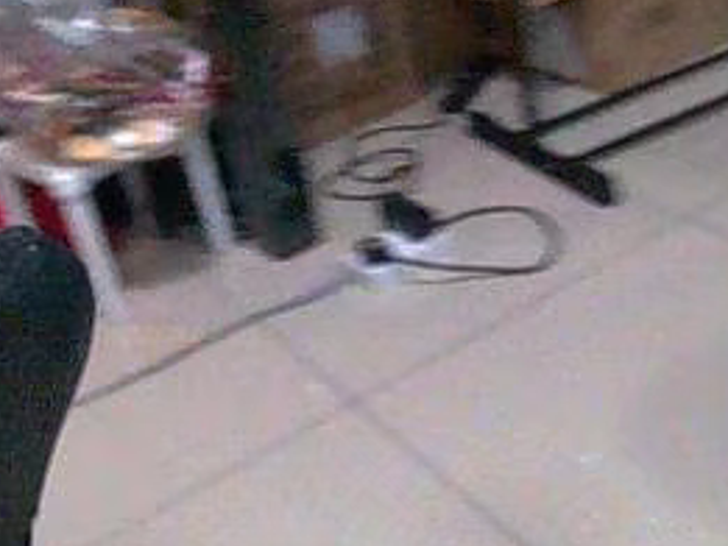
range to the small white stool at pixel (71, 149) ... 147 cm.
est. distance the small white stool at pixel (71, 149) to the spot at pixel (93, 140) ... 3 cm.
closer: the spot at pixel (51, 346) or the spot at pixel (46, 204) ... The spot at pixel (51, 346).
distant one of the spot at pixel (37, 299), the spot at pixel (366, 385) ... The spot at pixel (366, 385).
